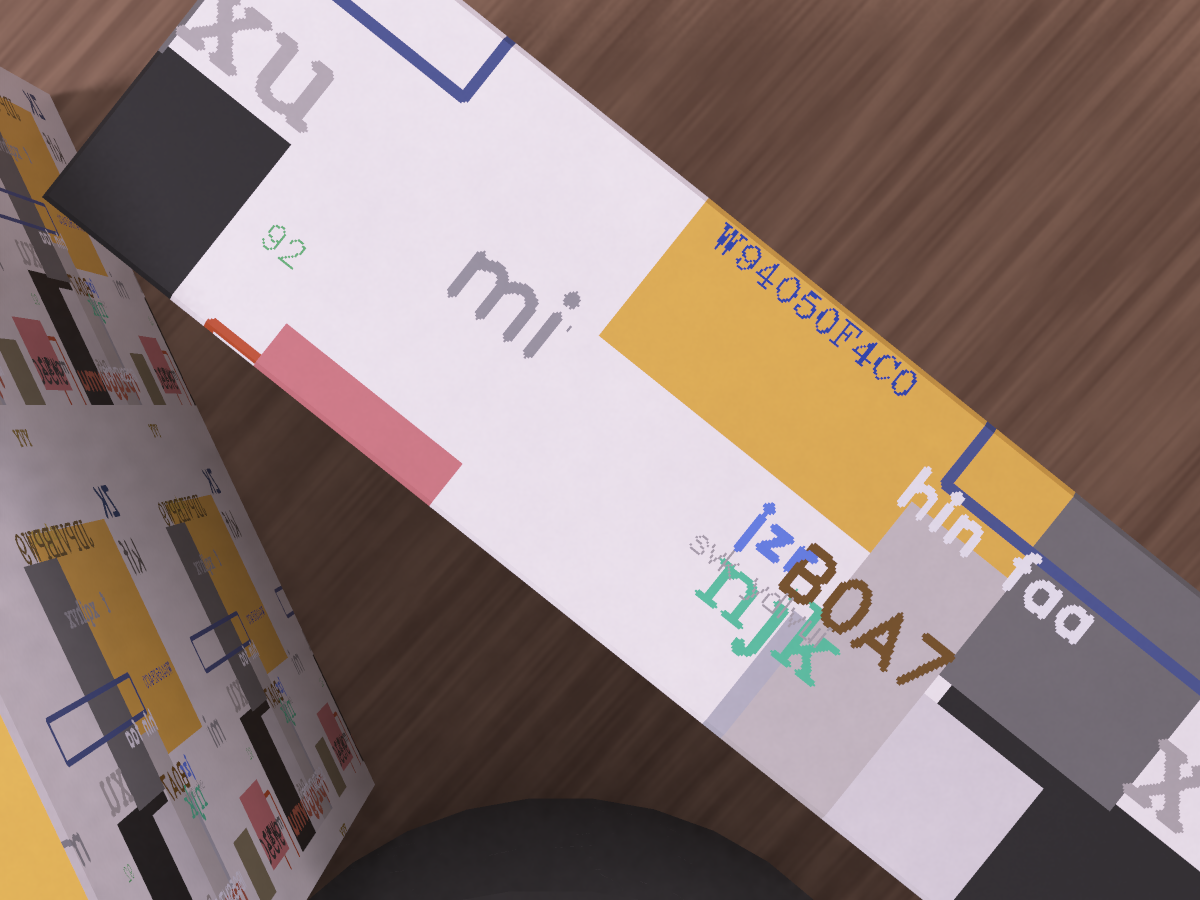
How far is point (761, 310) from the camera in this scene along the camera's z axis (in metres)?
0.279

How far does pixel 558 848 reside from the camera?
38.6cm

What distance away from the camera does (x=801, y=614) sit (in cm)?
27.9

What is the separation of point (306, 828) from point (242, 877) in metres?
0.054

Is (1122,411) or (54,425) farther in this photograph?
(1122,411)

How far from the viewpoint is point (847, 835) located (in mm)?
280

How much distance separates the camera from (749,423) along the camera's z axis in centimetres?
27.9

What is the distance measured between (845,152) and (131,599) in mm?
201

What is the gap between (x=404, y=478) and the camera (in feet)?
0.916

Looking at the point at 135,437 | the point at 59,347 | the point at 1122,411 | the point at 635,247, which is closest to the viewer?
the point at 635,247

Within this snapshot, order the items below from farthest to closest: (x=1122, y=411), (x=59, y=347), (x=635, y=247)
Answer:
(x=1122, y=411)
(x=59, y=347)
(x=635, y=247)

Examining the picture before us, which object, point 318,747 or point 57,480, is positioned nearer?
point 57,480

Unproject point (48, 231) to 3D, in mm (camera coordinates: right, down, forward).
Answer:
(-107, -42, 377)

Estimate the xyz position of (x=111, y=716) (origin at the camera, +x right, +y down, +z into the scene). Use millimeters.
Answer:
(-70, 38, 280)

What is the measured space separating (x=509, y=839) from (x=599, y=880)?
4.3 cm

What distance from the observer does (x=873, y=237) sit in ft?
1.442

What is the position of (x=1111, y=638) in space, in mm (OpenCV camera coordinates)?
(73, 27, 280)

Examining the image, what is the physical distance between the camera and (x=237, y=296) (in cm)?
27.8

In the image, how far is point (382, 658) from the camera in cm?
44.2

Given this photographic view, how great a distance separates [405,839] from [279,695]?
0.197ft

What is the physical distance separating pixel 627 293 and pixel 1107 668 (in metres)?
0.087

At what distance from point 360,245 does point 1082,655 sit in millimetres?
119
